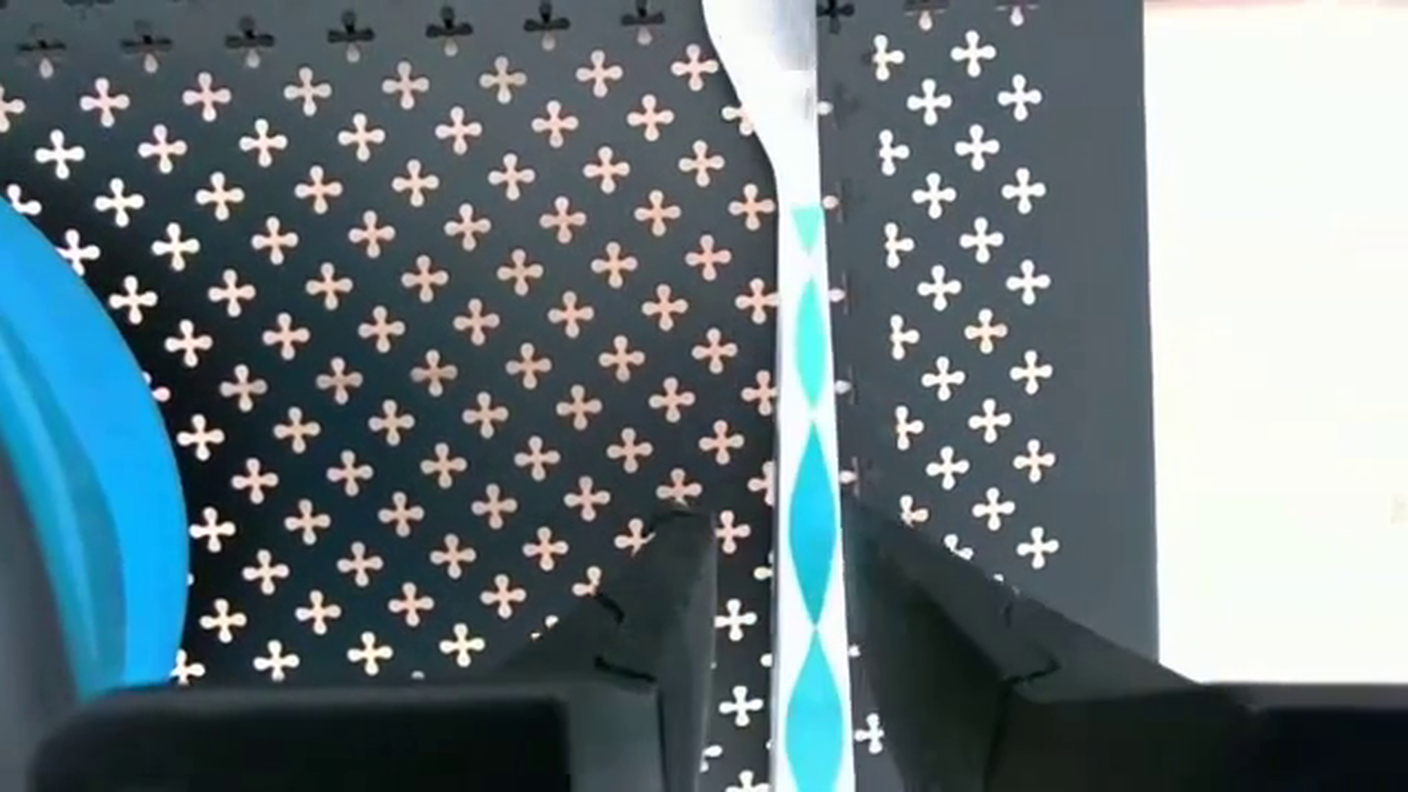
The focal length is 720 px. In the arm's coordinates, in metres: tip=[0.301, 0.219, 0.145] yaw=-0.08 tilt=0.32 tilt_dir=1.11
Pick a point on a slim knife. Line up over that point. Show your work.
Slim knife: pixel (812, 441)
Going straight down, the gripper lands at: (762, 513)
Gap right in the picture ≈ 0.008 m
Gap up in the picture ≈ 0.012 m
Picture right, in the arm's axes = (cos(yaw), sin(yaw)) = (cos(-0.08), sin(-0.08)) = (0.997, -0.080)
Picture up, in the arm's axes = (-sin(yaw), cos(yaw)) = (0.080, 0.997)
Move = gap right × picture right + gap up × picture up = 0.008 × (0.997, -0.080) + 0.012 × (0.080, 0.997) = (0.009, 0.011) m
New position = tip + move = (0.301, 0.219) + (0.009, 0.011) = (0.310, 0.230) m
Distance to move = √(0.009² + 0.011²) = 0.014 m
Lined up to begin with (within 0.02 m)? 0.014 < 0.02, so yes
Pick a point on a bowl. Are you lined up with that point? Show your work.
Bowl: pixel (91, 485)
Going straight down, the gripper lands at: (762, 513)
Gap right in the picture ≈ -0.088 m
Gap up in the picture ≈ 0.010 m
Picture right, in the arm's axes = (cos(yaw), sin(yaw)) = (cos(-0.08), sin(-0.08)) = (0.997, -0.080)
Picture up, in the arm's axes = (-sin(yaw), cos(yaw)) = (0.080, 0.997)
Move = gap right × picture right + gap up × picture up = -0.088 × (0.997, -0.080) + 0.010 × (0.080, 0.997) = (-0.087, 0.017) m
New position = tip + move = (0.301, 0.219) + (-0.087, 0.017) = (0.214, 0.236) m
Distance to move = √((-0.087)² + 0.017²) = 0.089 m
Lined up (within 0.02 m)? 0.089 ≥ 0.02, so no
